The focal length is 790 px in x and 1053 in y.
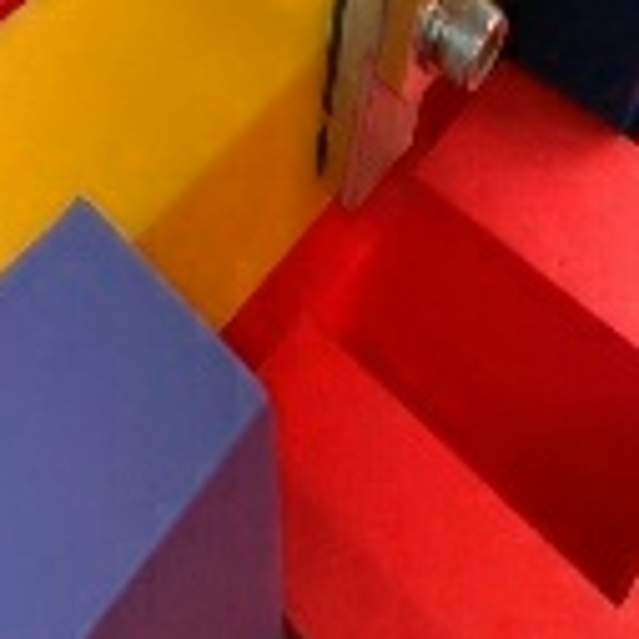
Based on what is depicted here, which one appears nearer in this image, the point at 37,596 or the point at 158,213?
the point at 37,596

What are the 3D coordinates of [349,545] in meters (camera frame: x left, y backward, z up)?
(-0.004, -0.129, -0.027)

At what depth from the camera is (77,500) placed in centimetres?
7.1

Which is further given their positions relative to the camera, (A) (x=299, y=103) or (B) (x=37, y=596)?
(A) (x=299, y=103)

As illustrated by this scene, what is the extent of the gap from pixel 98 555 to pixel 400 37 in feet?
0.229

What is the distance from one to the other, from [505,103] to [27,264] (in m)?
0.119

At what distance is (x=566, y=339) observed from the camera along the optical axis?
0.157 metres

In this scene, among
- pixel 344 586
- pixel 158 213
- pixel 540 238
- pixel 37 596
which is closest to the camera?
pixel 37 596

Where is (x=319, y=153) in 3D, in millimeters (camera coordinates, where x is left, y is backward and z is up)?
(0, -133, 21)

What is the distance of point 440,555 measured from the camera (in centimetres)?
12.9

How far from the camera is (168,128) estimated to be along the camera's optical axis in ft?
0.349

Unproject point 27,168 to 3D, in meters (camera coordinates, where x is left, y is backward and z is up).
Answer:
(0.039, -0.101, 0.015)

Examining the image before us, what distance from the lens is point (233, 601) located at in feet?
0.292

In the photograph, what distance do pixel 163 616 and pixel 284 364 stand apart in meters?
0.069

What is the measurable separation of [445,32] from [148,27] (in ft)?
0.141

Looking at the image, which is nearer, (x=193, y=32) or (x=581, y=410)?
(x=193, y=32)

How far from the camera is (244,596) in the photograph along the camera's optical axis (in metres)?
0.091

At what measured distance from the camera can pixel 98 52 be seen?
11.0cm

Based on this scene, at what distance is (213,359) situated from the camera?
0.077 metres

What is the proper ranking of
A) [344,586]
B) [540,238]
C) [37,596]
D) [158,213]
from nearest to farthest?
[37,596]
[158,213]
[344,586]
[540,238]

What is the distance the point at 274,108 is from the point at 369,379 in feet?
0.148

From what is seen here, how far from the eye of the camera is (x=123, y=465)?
7.2 cm
